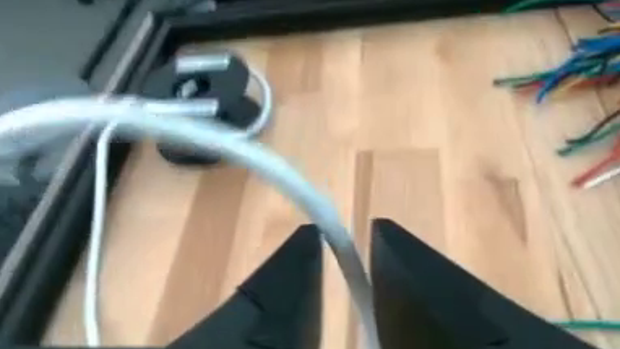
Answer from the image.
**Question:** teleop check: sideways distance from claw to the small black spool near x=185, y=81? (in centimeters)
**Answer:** 8.2 to the left

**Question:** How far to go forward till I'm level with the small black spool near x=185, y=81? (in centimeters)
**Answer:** 21.8

